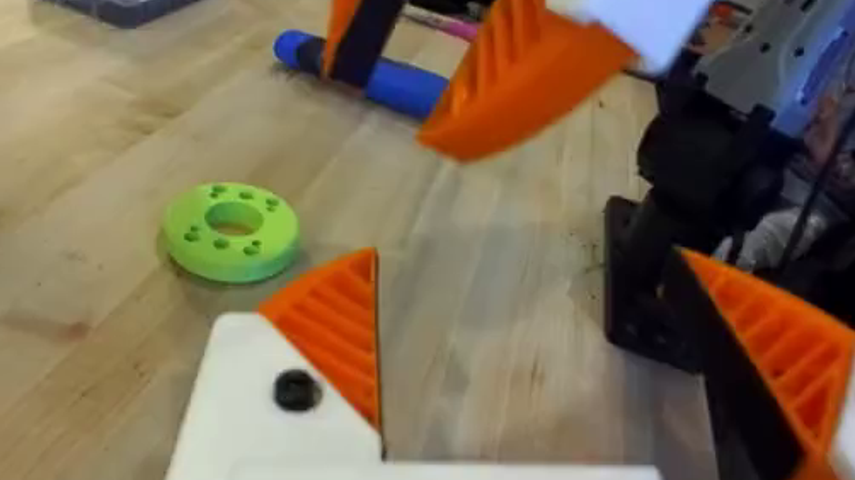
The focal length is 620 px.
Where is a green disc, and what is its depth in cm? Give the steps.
Position in the image: (232, 222)
Endpoints: (164, 232), (297, 232)
Size in the image = 297 − 164 = 133 px
Actual size ≈ 8.5 cm
Depth = focal length × actual size ÷ size in the image = 620 × 8.5 ÷ 133 = 39.6 cm
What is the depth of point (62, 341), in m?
0.333
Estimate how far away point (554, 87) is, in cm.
17.1
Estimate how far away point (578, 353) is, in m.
0.416
